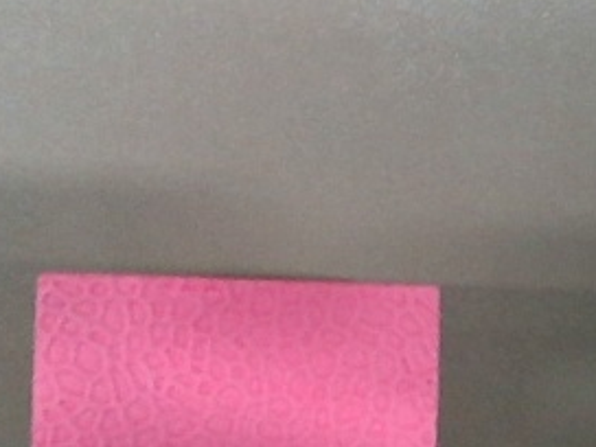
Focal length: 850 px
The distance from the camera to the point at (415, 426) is 12.9 centimeters.
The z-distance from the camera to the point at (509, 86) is 19.3 centimeters.
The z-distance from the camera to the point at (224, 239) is 19.6 centimeters.
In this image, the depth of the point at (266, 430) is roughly 12.7 centimeters.
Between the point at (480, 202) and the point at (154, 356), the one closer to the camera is the point at (154, 356).
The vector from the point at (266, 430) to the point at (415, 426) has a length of 2.2 centimeters.
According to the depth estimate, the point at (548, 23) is 19.1 centimeters from the camera.
